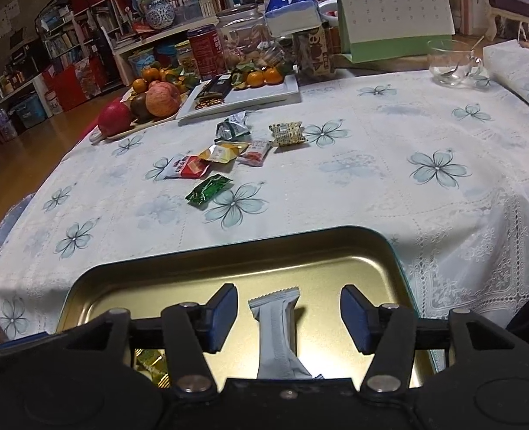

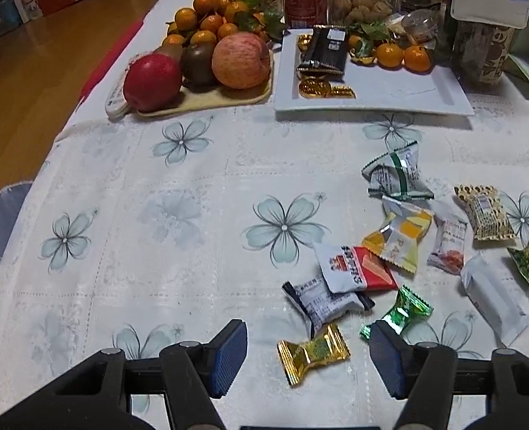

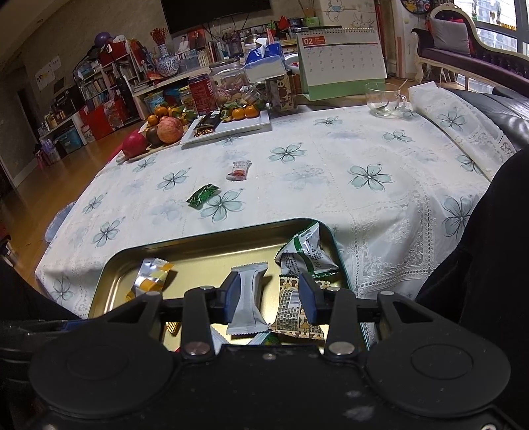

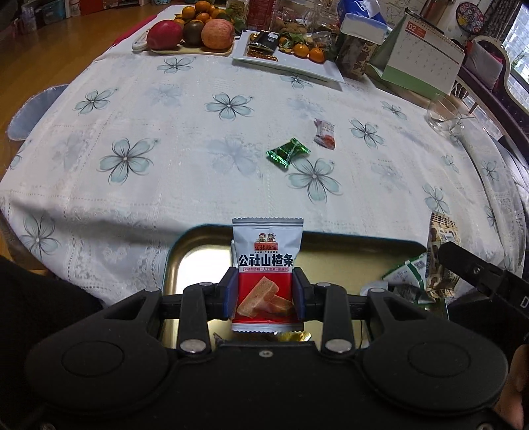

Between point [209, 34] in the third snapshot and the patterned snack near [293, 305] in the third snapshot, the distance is 3.225 meters.
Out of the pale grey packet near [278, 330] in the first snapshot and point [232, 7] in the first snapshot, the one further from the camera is point [232, 7] in the first snapshot.
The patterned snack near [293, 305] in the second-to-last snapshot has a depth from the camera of 0.228 meters.
